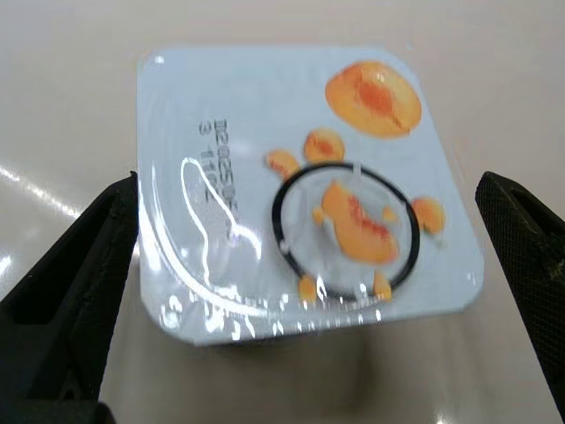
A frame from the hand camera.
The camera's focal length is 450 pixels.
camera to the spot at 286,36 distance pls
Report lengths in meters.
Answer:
About 0.204 m.
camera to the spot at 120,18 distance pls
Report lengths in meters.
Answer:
About 0.197 m.
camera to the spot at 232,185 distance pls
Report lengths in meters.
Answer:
About 0.093 m.
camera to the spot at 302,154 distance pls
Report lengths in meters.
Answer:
About 0.100 m.
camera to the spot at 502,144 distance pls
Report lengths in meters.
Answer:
About 0.188 m.
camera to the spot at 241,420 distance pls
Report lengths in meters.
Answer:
About 0.129 m.
